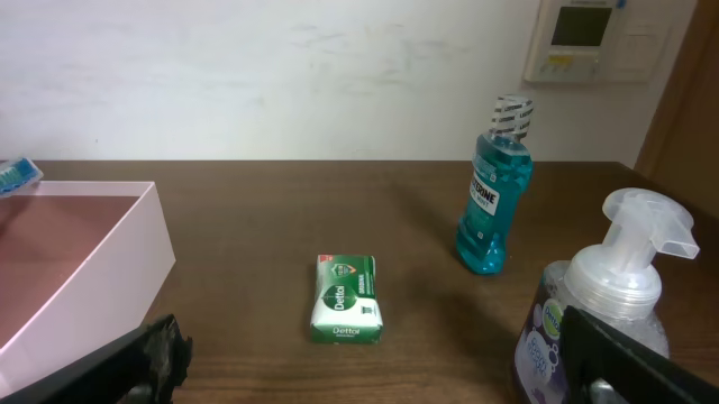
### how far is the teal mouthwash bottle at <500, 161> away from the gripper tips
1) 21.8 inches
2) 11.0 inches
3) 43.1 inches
2) 11.0 inches

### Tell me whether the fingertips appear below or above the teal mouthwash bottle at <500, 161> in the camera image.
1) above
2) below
2) below

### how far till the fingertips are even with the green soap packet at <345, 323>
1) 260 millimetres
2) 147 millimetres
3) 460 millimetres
2) 147 millimetres

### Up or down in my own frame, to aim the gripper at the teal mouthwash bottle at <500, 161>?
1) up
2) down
2) down

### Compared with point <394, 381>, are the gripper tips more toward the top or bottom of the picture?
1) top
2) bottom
1) top

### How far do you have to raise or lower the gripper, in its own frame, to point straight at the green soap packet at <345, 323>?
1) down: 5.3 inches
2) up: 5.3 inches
1) down: 5.3 inches

